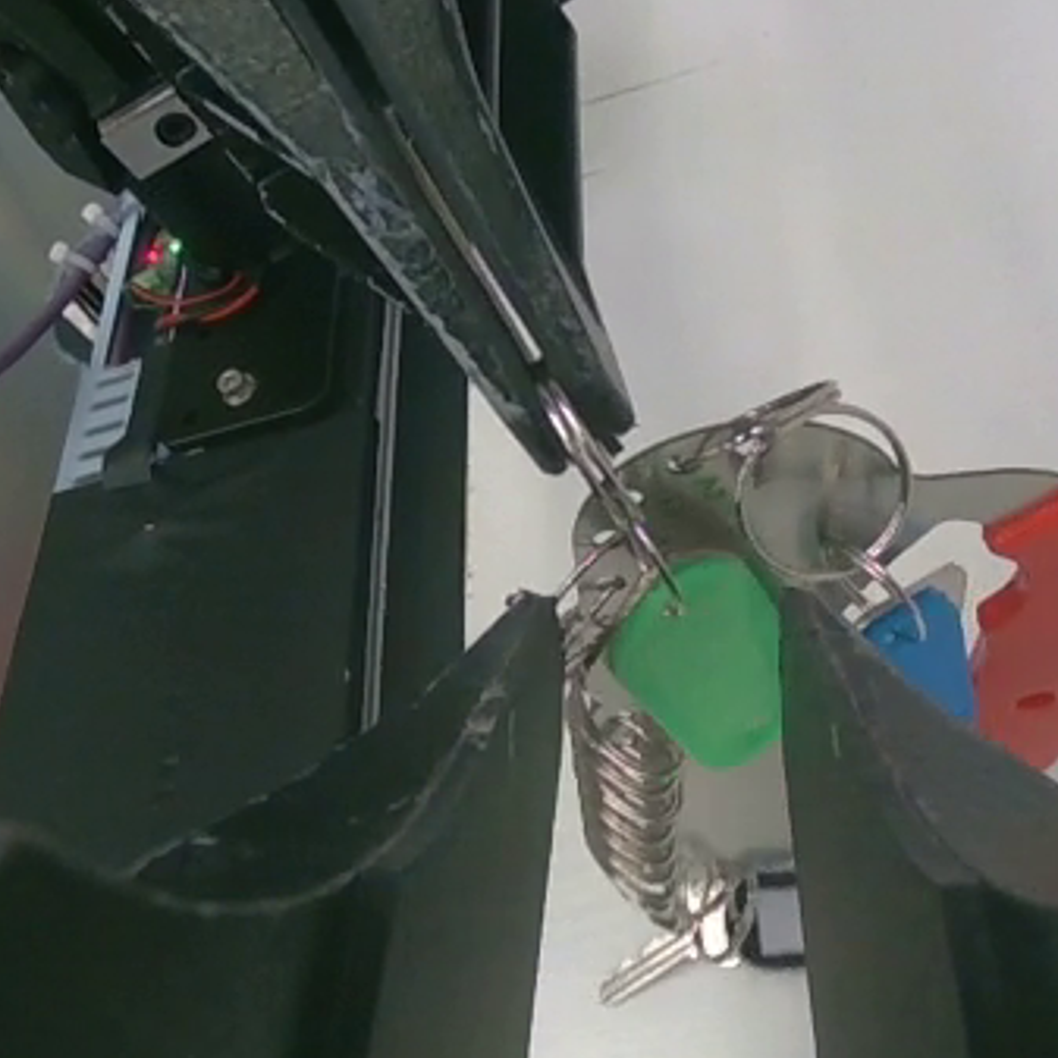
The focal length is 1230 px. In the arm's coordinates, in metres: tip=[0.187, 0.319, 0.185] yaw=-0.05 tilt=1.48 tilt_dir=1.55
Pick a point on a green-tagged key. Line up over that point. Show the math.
Green-tagged key: pixel (695, 660)
Where the gripper would land: (670, 625)
Gap right in the image ≈ 0.001 m
Gap up in the image ≈ -0.002 m
Image right, in the arm's axes = (cos(yaw), sin(yaw)) = (cos(-0.05), sin(-0.05)) = (0.999, -0.050)
Image up, in the arm's axes = (-sin(yaw), cos(yaw)) = (0.050, 0.999)
Move = gap right × image right + gap up × image up = 0.001 × (0.999, -0.050) + (-0.002) × (0.050, 0.999) = (0.001, -0.002) m
Target = tip + move = (0.187, 0.319) + (0.001, -0.002) = (0.188, 0.317) m
Length of the move = √(0.001² + (-0.002)²) = 0.002 m
Already lined up (within 0.02 m)? 0.002 < 0.02, so yes
